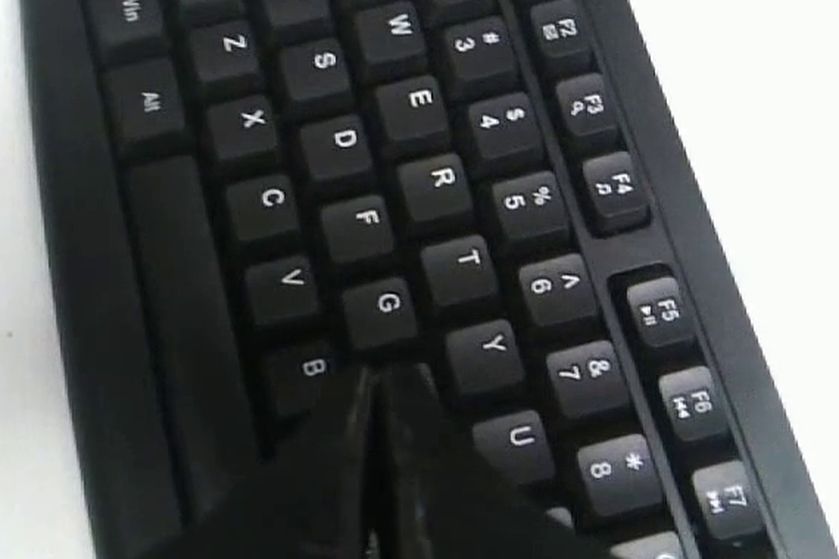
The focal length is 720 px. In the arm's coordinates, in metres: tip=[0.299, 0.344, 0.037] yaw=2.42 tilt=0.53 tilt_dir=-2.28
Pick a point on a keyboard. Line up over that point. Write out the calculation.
Keyboard: pixel (330, 147)
Spot straight below the gripper: (371, 441)
Gap right in the image ≈ -0.010 m
Gap up in the image ≈ 0.063 m
Image right, in the arm's axes = (cos(yaw), sin(yaw)) = (cos(2.42), sin(2.42)) = (-0.751, 0.661)
Image up, in the arm's axes = (-sin(yaw), cos(yaw)) = (-0.661, -0.751)
Move = gap right * image right + gap up * image up = -0.010 * (-0.751, 0.661) + 0.063 * (-0.661, -0.751) = (-0.034, -0.054) m
Goal = tip + move = (0.299, 0.344) + (-0.034, -0.054) = (0.265, 0.290) m
Length of the move = sqrt((-0.034)^2 + (-0.054)^2) = 0.064 m
Lined up before the move (within 0.02 m)? 0.064 >= 0.02, so no
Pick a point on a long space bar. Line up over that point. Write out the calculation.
Long space bar: pixel (186, 299)
Spot straight below the gripper: (371, 441)
Gap right in the image ≈ -0.040 m
Gap up in the image ≈ 0.029 m
Image right, in the arm's axes = (cos(yaw), sin(yaw)) = (cos(2.42), sin(2.42)) = (-0.751, 0.661)
Image up, in the arm's axes = (-sin(yaw), cos(yaw)) = (-0.661, -0.751)
Move = gap right * image right + gap up * image up = -0.040 * (-0.751, 0.661) + 0.029 * (-0.661, -0.751) = (0.011, -0.048) m
Goal = tip + move = (0.299, 0.344) + (0.011, -0.048) = (0.310, 0.296) m
Length of the move = sqrt(0.011^2 + (-0.048)^2) = 0.049 m
Lined up before the move (within 0.02 m)? 0.049 >= 0.02, so no
